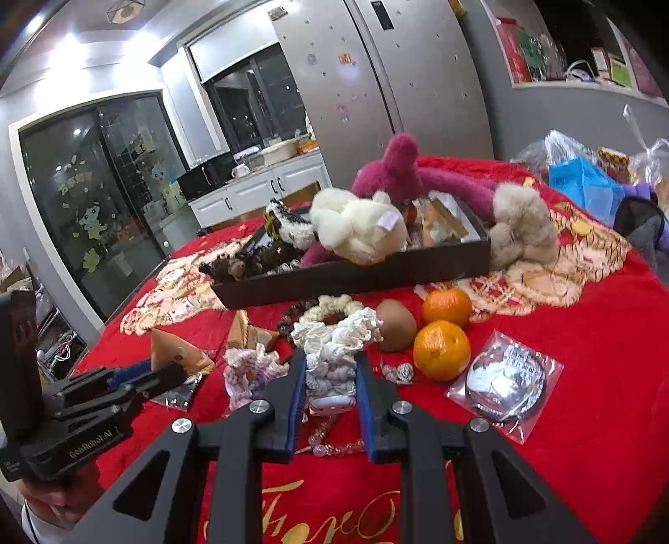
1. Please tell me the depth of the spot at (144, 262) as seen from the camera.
around 1.65 m
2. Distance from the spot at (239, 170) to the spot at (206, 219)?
around 0.54 m
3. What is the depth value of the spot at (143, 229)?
around 1.62 m
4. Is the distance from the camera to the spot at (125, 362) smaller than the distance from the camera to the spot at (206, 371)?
no
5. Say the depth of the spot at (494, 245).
around 0.20 m
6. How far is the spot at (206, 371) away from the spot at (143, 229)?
around 2.07 m
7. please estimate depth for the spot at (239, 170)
around 1.83 m
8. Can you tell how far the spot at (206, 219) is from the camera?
around 2.03 m
